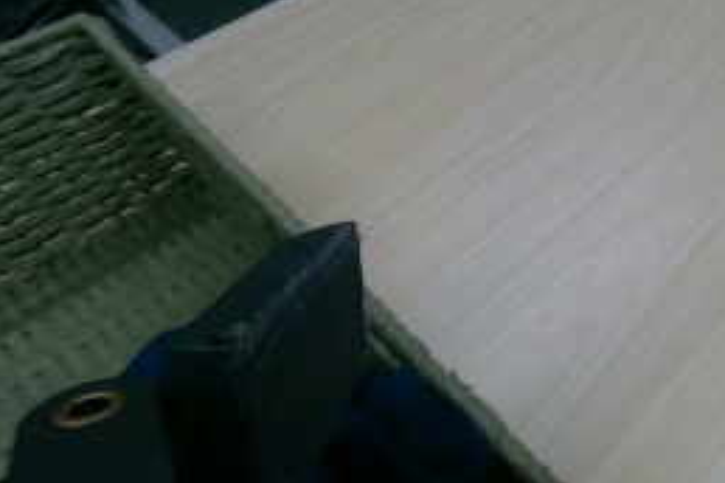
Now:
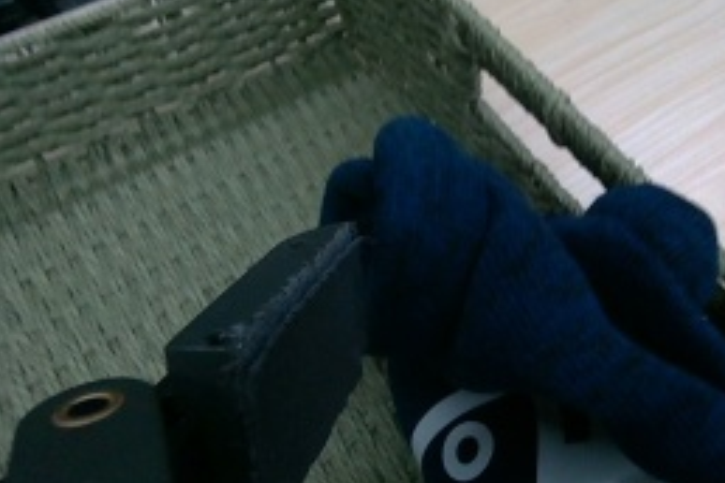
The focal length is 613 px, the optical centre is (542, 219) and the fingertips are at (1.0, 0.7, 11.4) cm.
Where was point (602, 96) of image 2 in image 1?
[456, 210]
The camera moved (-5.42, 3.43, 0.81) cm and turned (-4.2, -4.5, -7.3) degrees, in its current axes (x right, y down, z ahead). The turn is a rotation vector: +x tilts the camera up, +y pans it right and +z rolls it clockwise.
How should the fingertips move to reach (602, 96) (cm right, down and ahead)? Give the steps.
Match in image 1: (456, 210)
Lens distortion: small
With the camera's turn undone = (456, 210) rotated by (4.2, 4.5, 7.3) degrees = (509, 157)
Parallax in x = 509 − 602 = -93 px
Pixels from centre = 509 − 542 = -33 px
Depth = (focal length × move right − pixels from centre × move ahead) ÷ parallax = (613 × (-5.42) − (-33) × 0.81) ÷ (-93) = (-3322.46 − (-26.73)) ÷ (-93) = -3295.73 ÷ (-93) = 35.4 cm
Right of the camera = (x − centre x) × depth ÷ focal length = (602 − 542) × 35.4 ÷ 613 = 3.5 cm
Down from the camera = (y − centre y) × depth ÷ focal length = (96 − 219) × 35.4 ÷ 613 = -7.1 cm
Offset = (right, down, depth) − fingertips = (3.5, -7.1, 35.4) − (1.0, 0.7, 11.4) = (2.5, -7.8, 24.0) cm
Between the fingers? no
